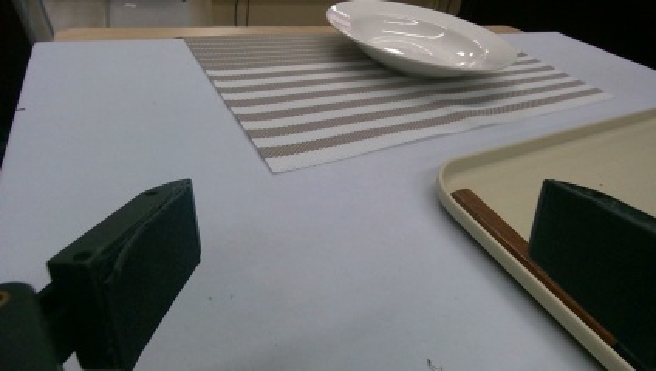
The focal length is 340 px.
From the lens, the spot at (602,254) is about 7.4 centimeters away.
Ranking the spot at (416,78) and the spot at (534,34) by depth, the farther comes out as the spot at (534,34).
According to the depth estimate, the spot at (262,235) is 17.2 centimeters from the camera.
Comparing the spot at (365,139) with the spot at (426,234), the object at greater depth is the spot at (365,139).
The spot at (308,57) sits 35.6 centimeters from the camera.
